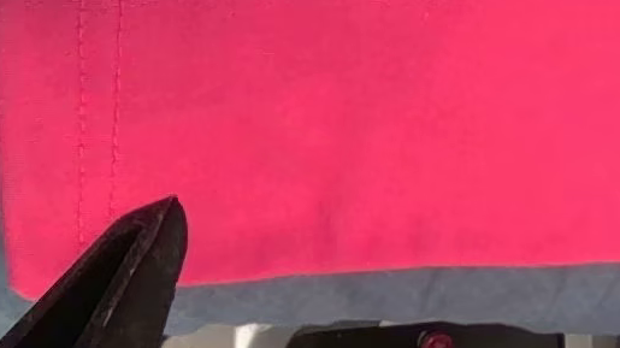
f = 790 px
Q: Assess if the spot at [399, 154] is at a larger distance from the camera than the spot at [43, 34].
A: yes
Q: please estimate depth for the spot at [249, 181]
I need it in millimeters.
A: 171 mm
Q: Guess how far the spot at [279, 251] is from the lens. I need it in millimeters.
A: 183 mm
Q: Determine whether the spot at [324, 292] is positioned farther from the camera than the spot at [381, 65].
A: yes
Q: Checking: how far is the spot at [94, 48] from my camera right now? I need it in millimeters.
A: 149 mm
Q: Give me the direct distance from the spot at [381, 65] to the spot at [324, 292]. I need it in millimeters.
A: 73 mm
